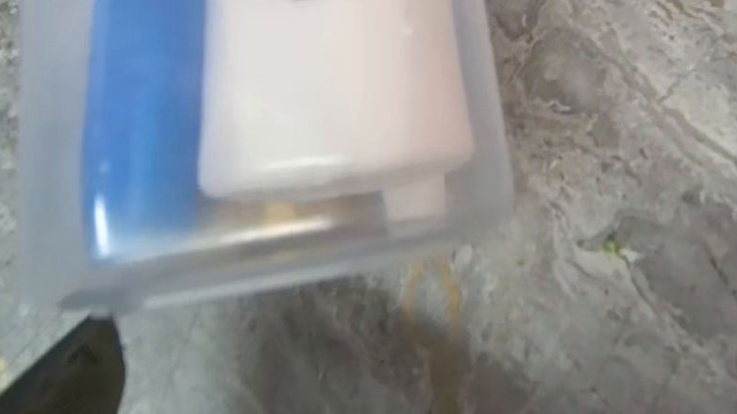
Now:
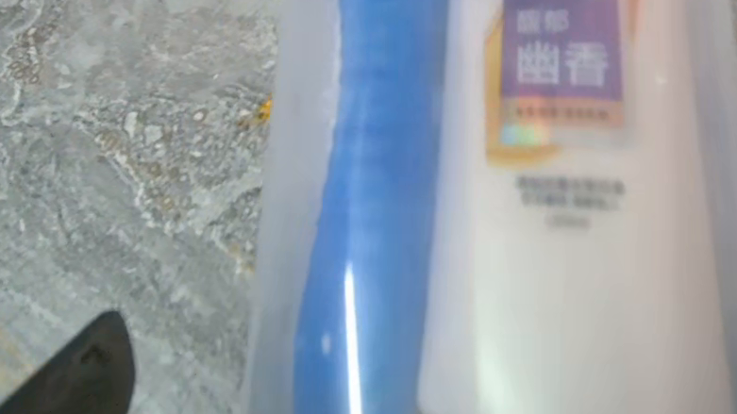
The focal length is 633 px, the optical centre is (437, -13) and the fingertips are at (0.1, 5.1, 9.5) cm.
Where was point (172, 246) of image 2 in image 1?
[6, 70]
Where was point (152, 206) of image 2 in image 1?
out of view
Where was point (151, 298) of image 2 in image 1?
out of view
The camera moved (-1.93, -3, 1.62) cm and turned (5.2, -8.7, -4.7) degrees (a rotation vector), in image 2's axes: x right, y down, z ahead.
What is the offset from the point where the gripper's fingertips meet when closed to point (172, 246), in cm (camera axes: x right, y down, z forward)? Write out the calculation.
In image 1: (6, 70)
Lens distortion: small
With the camera's turn undone = (6, 70) rotated by (-5.2, 8.7, 4.7) degrees = (123, 90)
Shift in y = 90 - 246 = -156 px
Pixels from centre = 90 - (-13) = 103 px
Depth = (focal length * move down - pixels from centre * move ahead) / shift = (633 * (-3) - 103 * 1.62) / (-156) = (-1899 - 166.86) / (-156) = -2065.86 / (-156) = 13.2 cm
Right of the camera: about -5.6 cm
Down from the camera: about 5.1 cm
Offset = (right, down, depth) - fingertips = (-5.6, 5.1, 13.2) - (0.1, 5.1, 9.5) = (-5.7, 0.0, 3.7) cm
If I closed now, would that point be between the fingertips? no
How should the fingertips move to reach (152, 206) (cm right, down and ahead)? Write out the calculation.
In image 1: out of view, so can't triangulate
Depth: about 14.8 cm
Right of the camera: about -6.7 cm
Down from the camera: about 4.8 cm
Offset = (right, down, depth) - fingertips = (-6.7, 4.8, 14.8) - (0.1, 5.1, 9.5) = (-6.8, -0.3, 5.3) cm
If I closed now, would that point be between the fingertips? no
